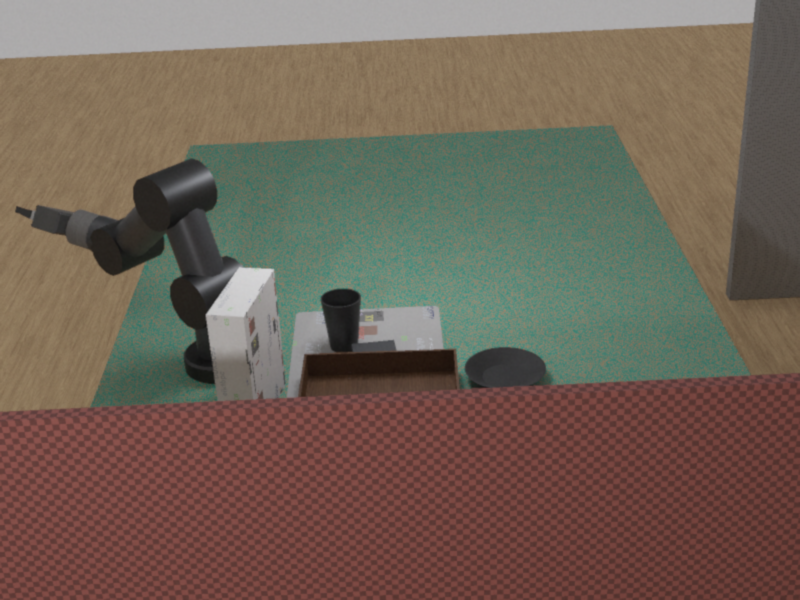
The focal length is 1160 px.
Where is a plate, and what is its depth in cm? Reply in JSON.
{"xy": [505, 367], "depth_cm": 207.5}
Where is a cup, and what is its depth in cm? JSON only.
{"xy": [342, 318], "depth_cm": 210.6}
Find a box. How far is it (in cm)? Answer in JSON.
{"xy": [247, 338], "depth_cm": 183.6}
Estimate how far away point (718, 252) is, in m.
3.835
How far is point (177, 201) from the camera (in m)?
1.956
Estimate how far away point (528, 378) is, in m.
2.038
